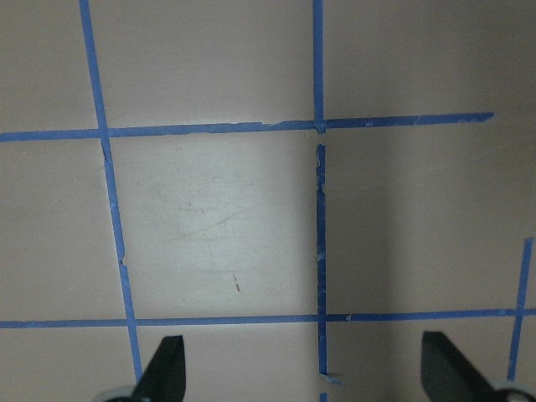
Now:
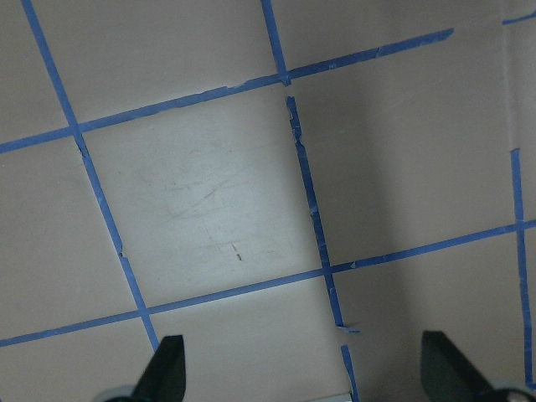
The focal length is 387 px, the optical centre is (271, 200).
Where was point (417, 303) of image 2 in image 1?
[403, 367]
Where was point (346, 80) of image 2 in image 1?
[379, 140]
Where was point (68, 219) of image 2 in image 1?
[76, 217]
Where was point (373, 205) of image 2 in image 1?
[379, 264]
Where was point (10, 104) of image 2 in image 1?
[44, 95]
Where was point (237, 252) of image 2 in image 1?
[236, 282]
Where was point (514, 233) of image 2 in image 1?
[513, 317]
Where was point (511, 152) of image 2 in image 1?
[525, 240]
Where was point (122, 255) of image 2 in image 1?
[122, 262]
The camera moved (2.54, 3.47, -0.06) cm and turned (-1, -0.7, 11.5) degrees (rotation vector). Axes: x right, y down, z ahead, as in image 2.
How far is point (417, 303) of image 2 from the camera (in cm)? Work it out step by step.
In image 1: (403, 367)
Lens distortion: small
Corrected for the turn = (403, 367) rotated by (1, 0.7, -11.5) degrees = (437, 330)
Parallax in y = 330 - 303 = 27 px
Pixels from centre = 330 - 200 = 130 px
Depth = (focal length * move down - pixels from centre * move ahead) / parallax = (387 * 3.47 - 130 * (-0.06)) / 27 = (1342.89 - (-7.8)) / 27 = 1350.69 / 27 = 50.0 cm
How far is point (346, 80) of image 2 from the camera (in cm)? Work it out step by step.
In image 1: (379, 140)
Lens distortion: small
Corrected for the turn = (379, 140) rotated by (1, 0.7, -11.5) degrees = (370, 112)
Parallax in y = 112 - 80 = 32 px
Pixels from centre = 112 - 200 = -88 px
Depth = (focal length * move down - pixels from centre * move ahead) / parallax = (387 * 3.47 - (-88) * (-0.06)) / 32 = (1342.89 - 5.28) / 32 = 1337.61 / 32 = 41.8 cm
